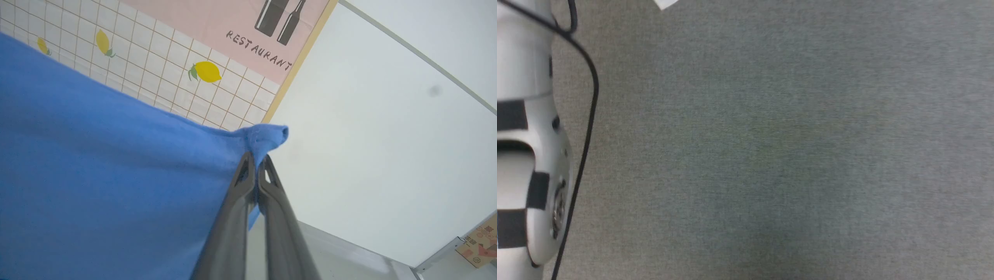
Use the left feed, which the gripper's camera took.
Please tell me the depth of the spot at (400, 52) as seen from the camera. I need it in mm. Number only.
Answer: 603
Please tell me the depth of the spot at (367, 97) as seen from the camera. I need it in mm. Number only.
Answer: 670
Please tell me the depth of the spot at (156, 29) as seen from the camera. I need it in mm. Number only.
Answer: 450
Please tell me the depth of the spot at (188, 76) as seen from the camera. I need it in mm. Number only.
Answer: 496
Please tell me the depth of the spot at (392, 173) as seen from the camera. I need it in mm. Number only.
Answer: 805
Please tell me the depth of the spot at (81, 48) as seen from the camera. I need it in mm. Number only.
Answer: 472
